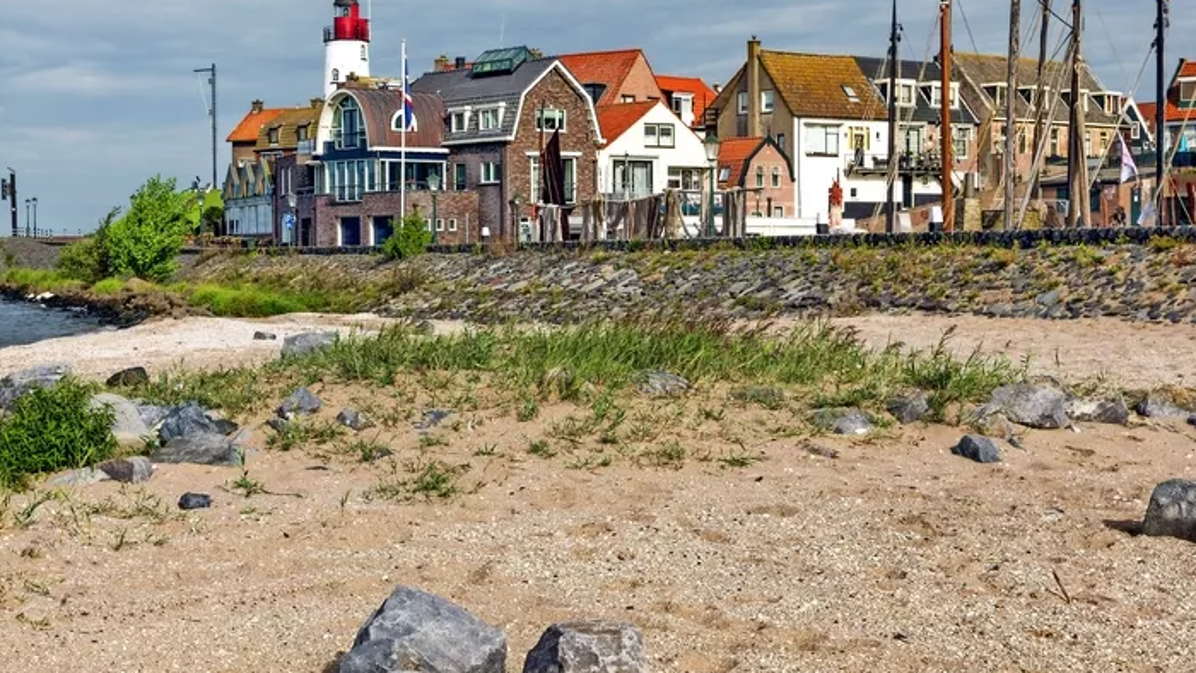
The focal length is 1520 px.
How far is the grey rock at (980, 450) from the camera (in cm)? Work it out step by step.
Edges: (953, 448), (1001, 456)
Physical size ≈ 39.1 cm
Size in the image = √((1001 - 953)² + (456 - 448)²) = 49 px
Depth = focal length · physical size / size in the image = 1520 · 39.1 / 49 = 1212.9 cm
